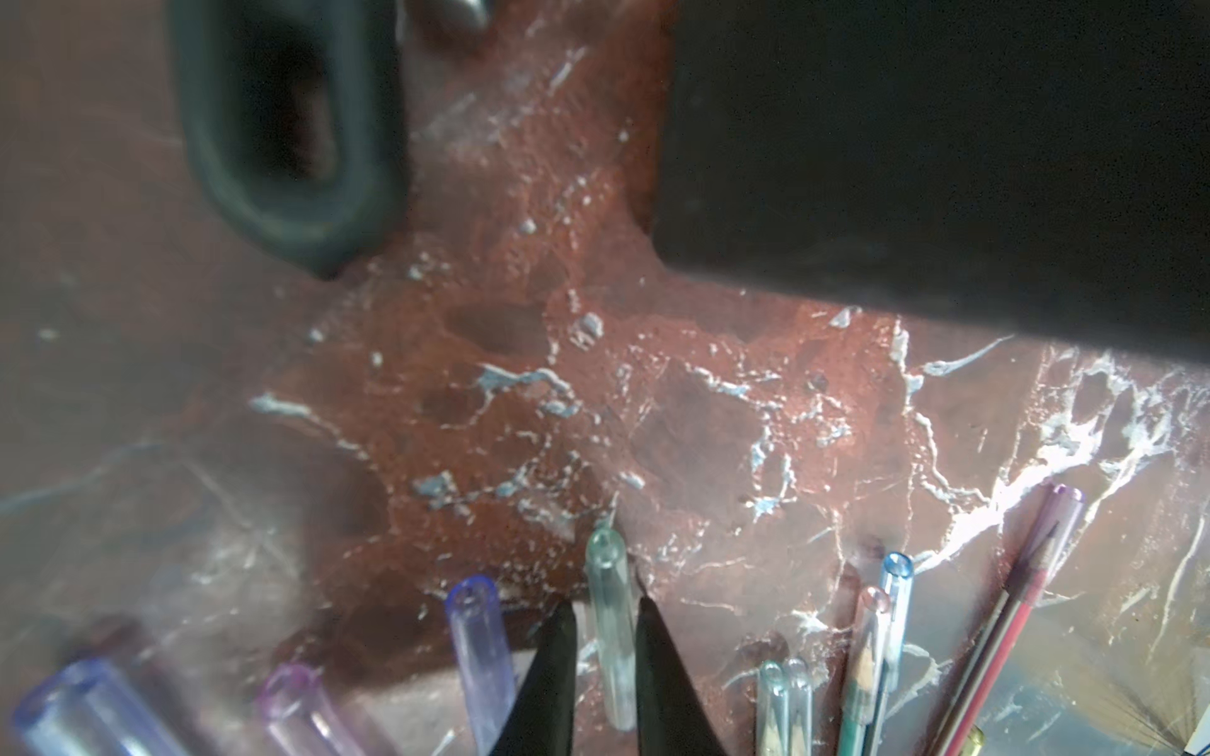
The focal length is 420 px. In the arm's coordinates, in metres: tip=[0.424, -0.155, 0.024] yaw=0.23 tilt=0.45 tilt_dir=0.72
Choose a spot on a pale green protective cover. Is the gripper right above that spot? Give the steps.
Pale green protective cover: pixel (609, 629)
Spot straight below the gripper: (602, 613)
Gap right in the picture: about 0.002 m
Gap up in the picture: about -0.006 m
Picture right, in the arm's axes = (cos(yaw), sin(yaw)) = (cos(0.23), sin(0.23)) = (0.974, 0.228)
Picture up, in the arm's axes = (-sin(yaw), cos(yaw)) = (-0.228, 0.974)
Move = gap right * picture right + gap up * picture up = 0.002 * (0.974, 0.228) + (-0.006) * (-0.228, 0.974) = (0.003, -0.005) m
New position = tip + move = (0.424, -0.155) + (0.003, -0.005) = (0.427, -0.160) m
Length of the move = sqrt(0.003^2 + (-0.005)^2) = 0.006 m
Lined up (within 0.02 m)? 0.006 < 0.02, so yes
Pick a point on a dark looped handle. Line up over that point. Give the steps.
Dark looped handle: pixel (288, 131)
Spot straight below the gripper: (602, 613)
Gap right in the picture: about -0.045 m
Gap up in the picture: about 0.089 m
Picture right, in the arm's axes = (cos(yaw), sin(yaw)) = (cos(0.23), sin(0.23)) = (0.974, 0.228)
Picture up, in the arm's axes = (-sin(yaw), cos(yaw)) = (-0.228, 0.974)
Move = gap right * picture right + gap up * picture up = -0.045 * (0.974, 0.228) + 0.089 * (-0.228, 0.974) = (-0.064, 0.076) m
New position = tip + move = (0.424, -0.155) + (-0.064, 0.076) = (0.360, -0.079) m
Length of the move = sqrt((-0.064)^2 + 0.076^2) = 0.099 m
Lined up already (within 0.02 m)? 0.099 >= 0.02, so no
